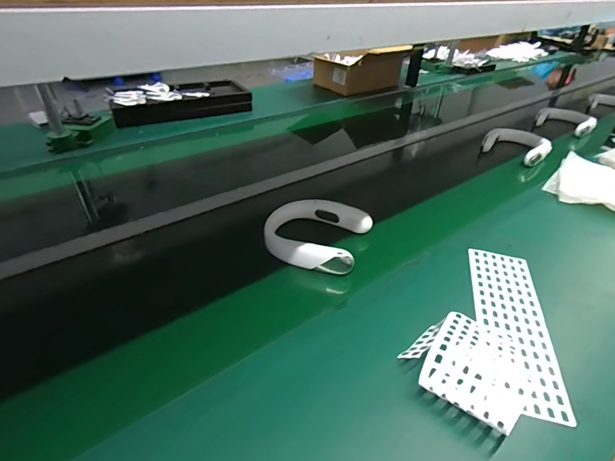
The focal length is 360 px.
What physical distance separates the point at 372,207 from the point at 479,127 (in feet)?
2.36

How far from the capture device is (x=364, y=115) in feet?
5.47

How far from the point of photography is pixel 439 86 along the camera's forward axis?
80.86 inches

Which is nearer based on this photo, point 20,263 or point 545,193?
point 20,263

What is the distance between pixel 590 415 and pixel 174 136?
1.24 meters

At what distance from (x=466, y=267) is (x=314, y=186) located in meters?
1.02

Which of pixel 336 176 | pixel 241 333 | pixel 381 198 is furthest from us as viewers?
pixel 381 198

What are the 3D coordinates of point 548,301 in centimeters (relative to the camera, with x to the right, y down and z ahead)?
(44.0, 13.0, 63.8)

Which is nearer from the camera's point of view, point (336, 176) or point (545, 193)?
point (545, 193)

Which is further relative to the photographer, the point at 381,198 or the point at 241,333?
the point at 381,198

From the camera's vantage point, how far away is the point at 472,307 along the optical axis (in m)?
0.60

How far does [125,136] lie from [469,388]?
1.19 metres

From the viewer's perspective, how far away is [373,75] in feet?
5.05

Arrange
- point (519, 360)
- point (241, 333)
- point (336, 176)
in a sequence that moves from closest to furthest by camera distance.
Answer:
point (519, 360), point (241, 333), point (336, 176)

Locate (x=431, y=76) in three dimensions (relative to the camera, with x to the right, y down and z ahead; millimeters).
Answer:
(697, -864, 1991)

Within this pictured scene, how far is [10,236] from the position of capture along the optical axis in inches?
43.14

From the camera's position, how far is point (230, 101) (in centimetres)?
135.3

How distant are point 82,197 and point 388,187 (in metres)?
1.53

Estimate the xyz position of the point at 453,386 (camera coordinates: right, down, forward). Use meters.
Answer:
(0.194, 0.206, 0.465)

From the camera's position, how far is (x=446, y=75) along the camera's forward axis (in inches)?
78.84

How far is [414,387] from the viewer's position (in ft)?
1.63

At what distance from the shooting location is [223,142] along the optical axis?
1.33 m

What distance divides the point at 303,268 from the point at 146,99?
963 mm
